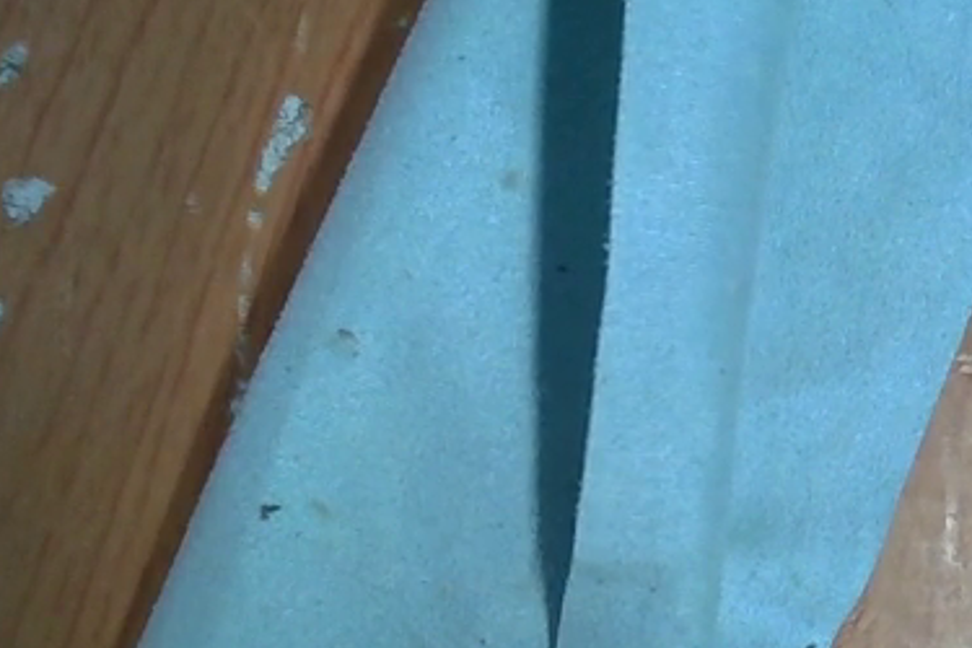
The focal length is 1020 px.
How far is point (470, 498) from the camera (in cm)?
9.3
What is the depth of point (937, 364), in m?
0.105
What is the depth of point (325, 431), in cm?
9.0
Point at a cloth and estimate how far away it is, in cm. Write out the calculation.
Position in the image: (776, 198)
Edge pixels: (361, 144), (940, 393)
Apparent size = √((940 - 361)² + (393 - 144)²) = 630 px
Physical size ≈ 6.3 cm
Depth = focal length · physical size / apparent size = 1020 · 6.3 / 630 = 10.2 cm
